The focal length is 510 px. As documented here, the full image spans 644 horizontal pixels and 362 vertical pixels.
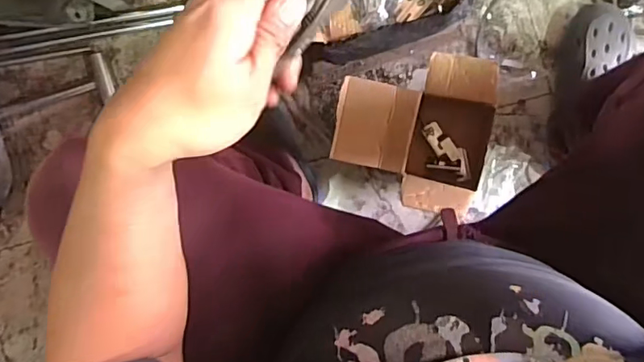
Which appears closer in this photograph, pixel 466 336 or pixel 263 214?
pixel 466 336

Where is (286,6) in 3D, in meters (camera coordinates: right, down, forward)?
(-0.022, -0.108, 0.316)

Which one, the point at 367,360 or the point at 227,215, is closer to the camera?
the point at 367,360

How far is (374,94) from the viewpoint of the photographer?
845 mm

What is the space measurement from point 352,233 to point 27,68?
2.678 feet

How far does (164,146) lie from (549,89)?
0.793m

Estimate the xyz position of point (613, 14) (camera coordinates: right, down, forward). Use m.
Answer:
(0.478, -0.272, 0.836)

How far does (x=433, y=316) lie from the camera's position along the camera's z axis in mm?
394

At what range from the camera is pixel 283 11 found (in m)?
0.315

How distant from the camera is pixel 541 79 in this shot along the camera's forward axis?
2.971 ft

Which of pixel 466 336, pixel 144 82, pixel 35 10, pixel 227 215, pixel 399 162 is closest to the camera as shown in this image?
pixel 144 82

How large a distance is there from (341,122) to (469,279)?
466 millimetres

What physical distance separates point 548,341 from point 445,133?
1.950 ft

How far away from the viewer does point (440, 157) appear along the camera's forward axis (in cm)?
93.7

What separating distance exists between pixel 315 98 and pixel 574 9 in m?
0.482

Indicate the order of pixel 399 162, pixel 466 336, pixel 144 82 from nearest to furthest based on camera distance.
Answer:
pixel 144 82 < pixel 466 336 < pixel 399 162

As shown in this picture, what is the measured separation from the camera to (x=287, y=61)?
362mm

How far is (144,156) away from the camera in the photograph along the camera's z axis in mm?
307

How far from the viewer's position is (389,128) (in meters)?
0.861

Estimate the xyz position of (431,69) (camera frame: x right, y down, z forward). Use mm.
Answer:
(178, -181, 832)

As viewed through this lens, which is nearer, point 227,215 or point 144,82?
point 144,82

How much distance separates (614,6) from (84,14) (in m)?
0.940

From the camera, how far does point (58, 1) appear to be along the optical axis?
39.03 inches
